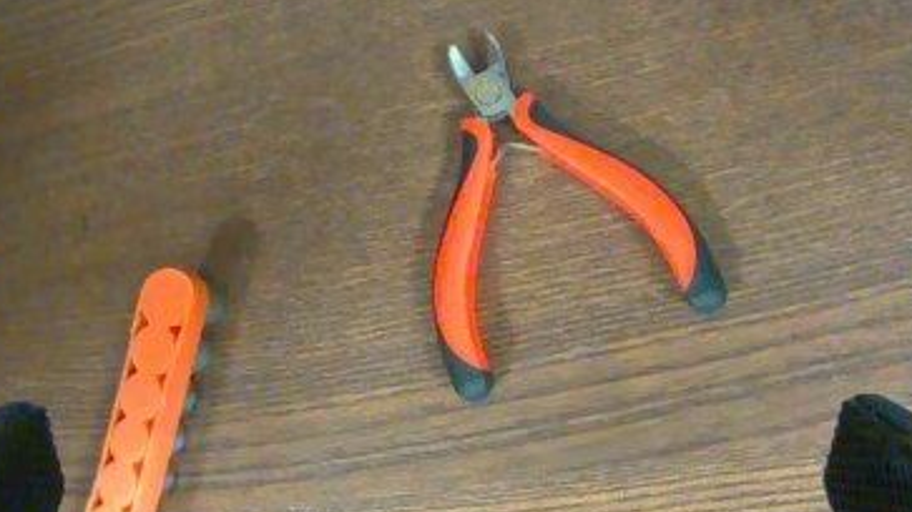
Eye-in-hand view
From the hand's current position, the orange perforated stick at pixel (164, 357) is to the left.
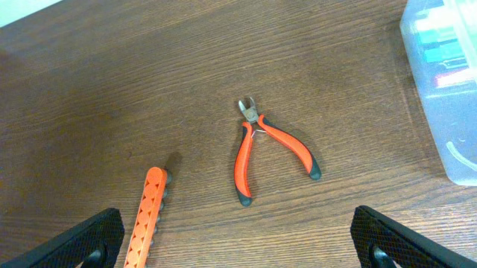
From the hand's current position, the orange perforated stick at pixel (156, 177) is to the left.
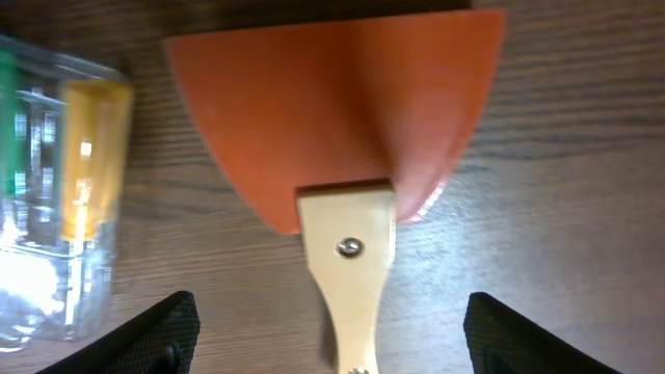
From the hand's current position, the container at pixel (65, 95) is to the left.
